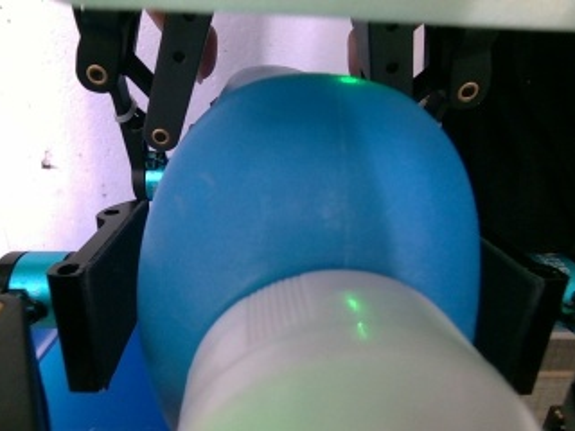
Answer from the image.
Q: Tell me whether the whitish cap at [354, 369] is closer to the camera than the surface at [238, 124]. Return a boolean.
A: True
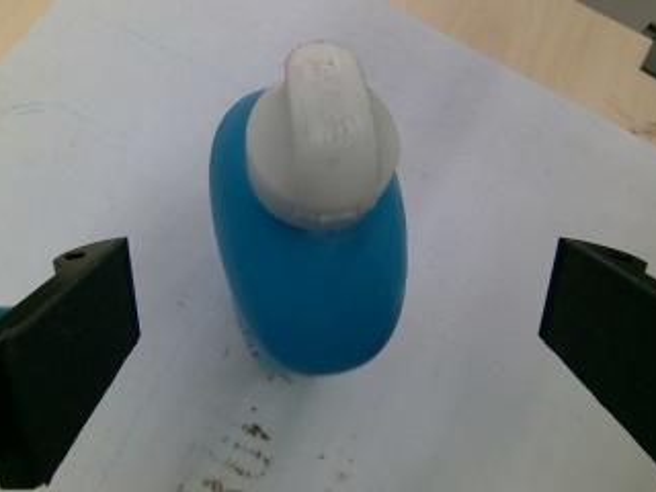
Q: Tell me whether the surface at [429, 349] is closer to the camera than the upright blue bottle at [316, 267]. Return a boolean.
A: False
